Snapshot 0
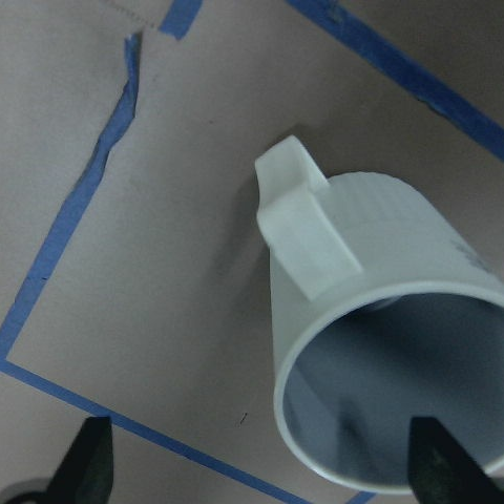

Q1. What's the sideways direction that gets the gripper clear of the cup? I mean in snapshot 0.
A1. left

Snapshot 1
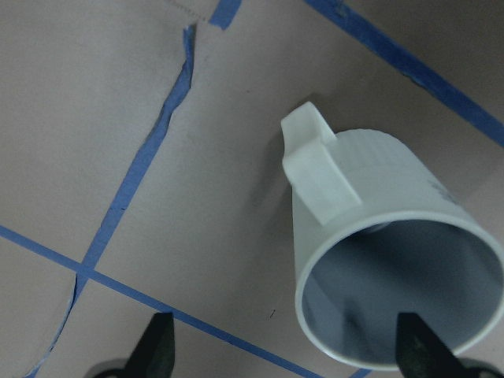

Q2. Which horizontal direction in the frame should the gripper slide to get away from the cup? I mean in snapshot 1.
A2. left

